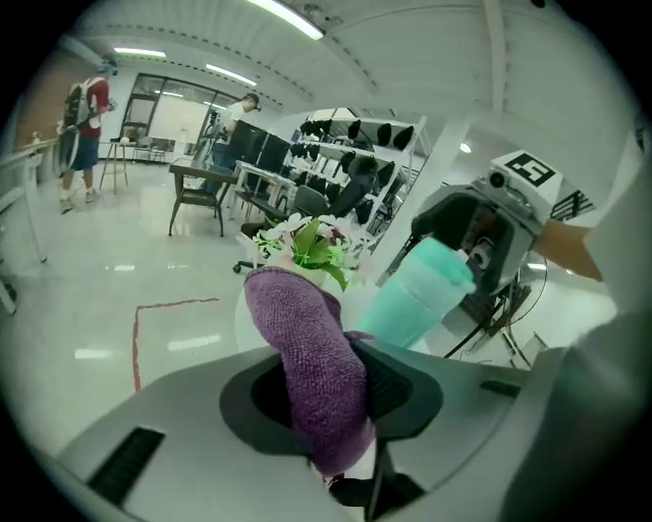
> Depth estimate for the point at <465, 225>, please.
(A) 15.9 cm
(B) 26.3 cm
A
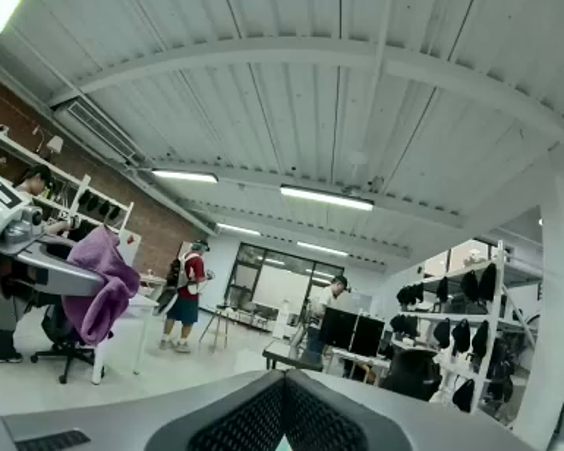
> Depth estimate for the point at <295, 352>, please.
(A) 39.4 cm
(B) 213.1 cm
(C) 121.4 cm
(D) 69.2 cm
B
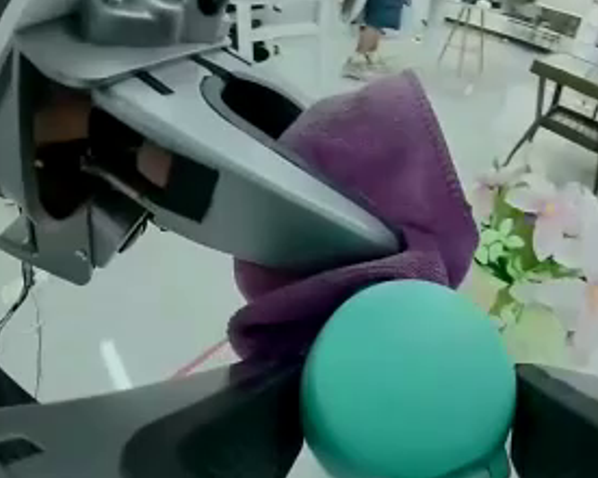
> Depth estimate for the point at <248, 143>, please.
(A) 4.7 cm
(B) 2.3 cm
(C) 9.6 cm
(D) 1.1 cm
C
